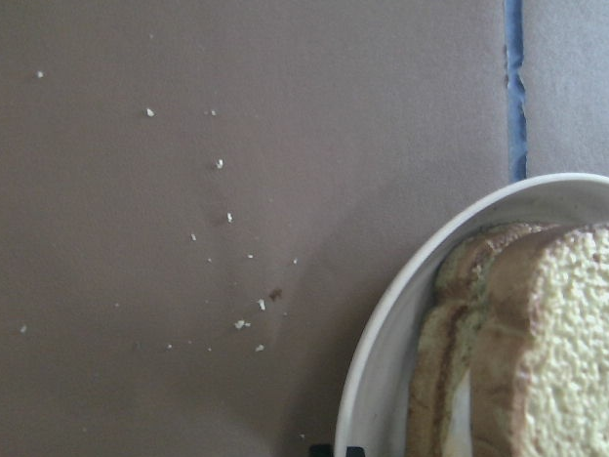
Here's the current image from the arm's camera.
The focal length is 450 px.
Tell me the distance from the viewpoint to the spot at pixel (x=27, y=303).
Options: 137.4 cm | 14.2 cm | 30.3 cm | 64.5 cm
14.2 cm
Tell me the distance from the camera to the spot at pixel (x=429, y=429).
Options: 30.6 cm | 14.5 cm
14.5 cm
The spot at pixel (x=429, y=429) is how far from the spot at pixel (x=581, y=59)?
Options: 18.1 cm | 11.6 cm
18.1 cm
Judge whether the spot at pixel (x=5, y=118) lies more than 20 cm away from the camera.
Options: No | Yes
No
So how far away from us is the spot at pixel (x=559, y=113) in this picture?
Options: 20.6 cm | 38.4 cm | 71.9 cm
20.6 cm
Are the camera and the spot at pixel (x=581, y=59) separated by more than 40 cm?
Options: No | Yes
No
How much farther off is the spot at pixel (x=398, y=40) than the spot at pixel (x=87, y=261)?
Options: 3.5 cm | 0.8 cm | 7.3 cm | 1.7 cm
3.5 cm
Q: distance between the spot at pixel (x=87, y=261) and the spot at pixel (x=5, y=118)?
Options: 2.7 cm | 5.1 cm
5.1 cm
